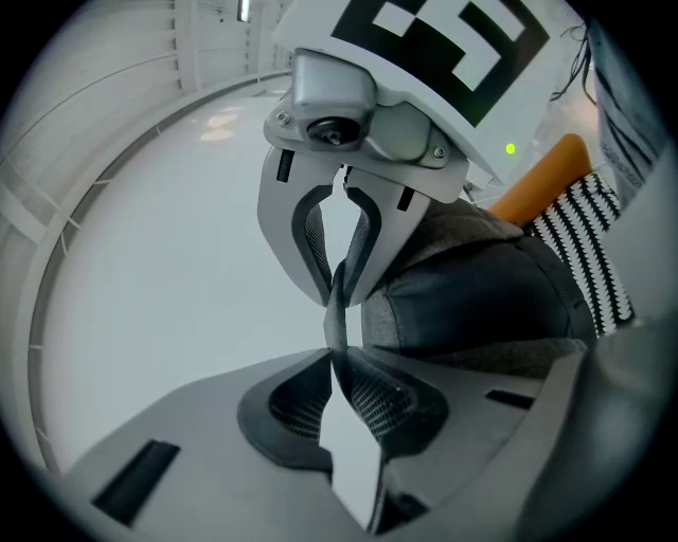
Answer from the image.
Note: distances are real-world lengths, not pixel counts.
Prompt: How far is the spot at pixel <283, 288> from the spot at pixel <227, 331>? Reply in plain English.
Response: Straight-line distance, the spot at pixel <283, 288> to the spot at pixel <227, 331>: 20.2 cm.

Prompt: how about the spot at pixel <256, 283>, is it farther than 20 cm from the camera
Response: yes

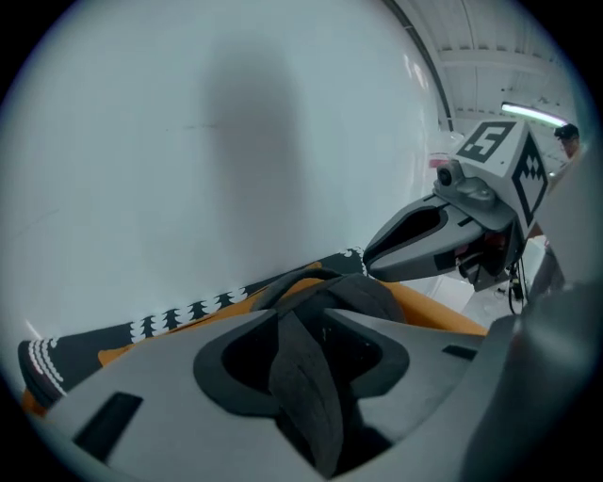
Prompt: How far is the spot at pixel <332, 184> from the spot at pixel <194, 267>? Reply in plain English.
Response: Straight-line distance, the spot at pixel <332, 184> to the spot at pixel <194, 267>: 44.3 cm.

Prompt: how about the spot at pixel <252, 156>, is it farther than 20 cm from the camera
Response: yes

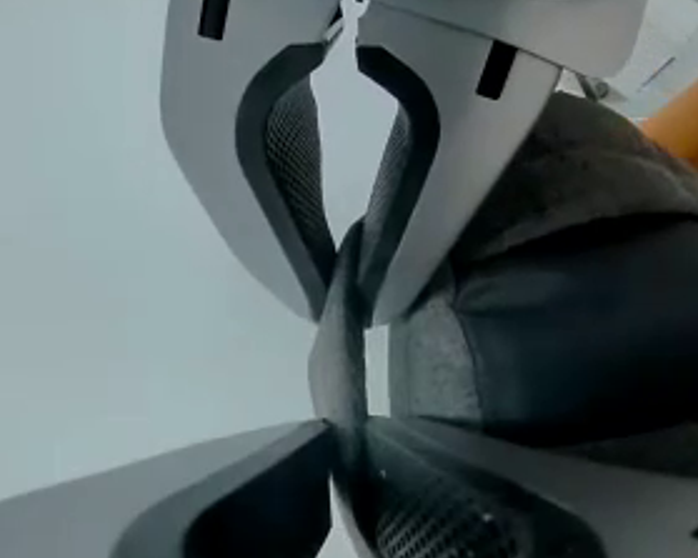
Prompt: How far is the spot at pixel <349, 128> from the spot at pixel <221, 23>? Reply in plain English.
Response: Straight-line distance, the spot at pixel <349, 128> to the spot at pixel <221, 23>: 60.1 cm.

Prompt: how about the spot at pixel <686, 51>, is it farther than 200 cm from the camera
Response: no

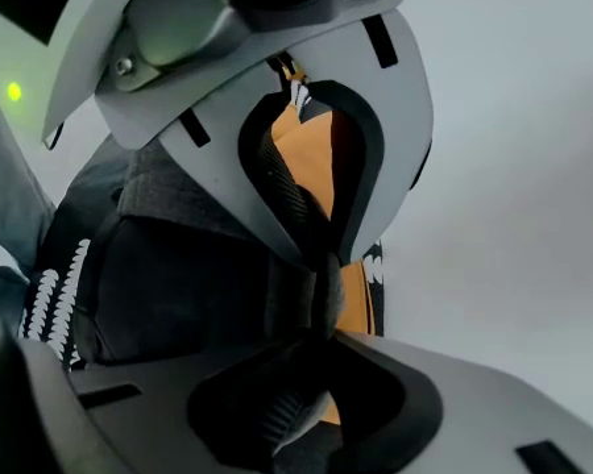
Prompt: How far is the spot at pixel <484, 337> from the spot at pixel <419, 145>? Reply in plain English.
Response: Straight-line distance, the spot at pixel <484, 337> to the spot at pixel <419, 145>: 23.0 cm.

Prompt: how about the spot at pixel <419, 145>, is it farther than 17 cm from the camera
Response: no

